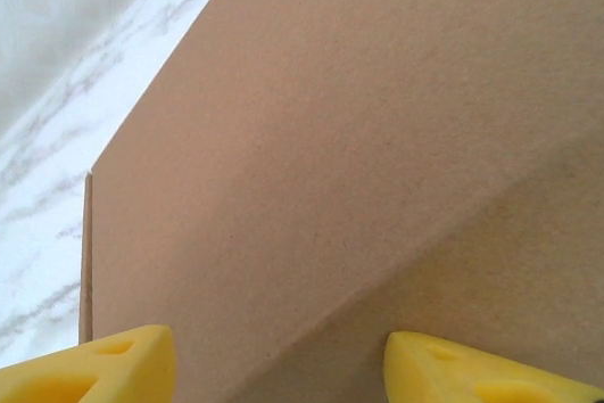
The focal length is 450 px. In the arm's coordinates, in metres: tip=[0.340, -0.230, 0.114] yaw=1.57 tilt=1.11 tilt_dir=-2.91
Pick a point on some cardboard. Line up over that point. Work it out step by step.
Cardboard: pixel (388, 137)
Where the gripper would land: (286, 352)
Error right in the picture ≈ 0.030 m
Error up in the picture ≈ 0.041 m
Picture right, in the arm's axes = (cos(yaw), sin(yaw)) = (cos(1.57), sin(1.57)) = (0.001, 1.000)
Picture up, in the arm's axes = (-sin(yaw), cos(yaw)) = (-1.000, 0.001)
Move = error right * picture right + error up * picture up = 0.030 * (0.001, 1.000) + 0.041 * (-1.000, 0.001) = (-0.041, 0.030) m
New position = tip + move = (0.340, -0.230) + (-0.041, 0.030) = (0.299, -0.200) m
Distance to move = sqrt((-0.041)^2 + 0.030^2) = 0.051 m
Lined up already (within 0.02 m)? 0.051 >= 0.02, so no
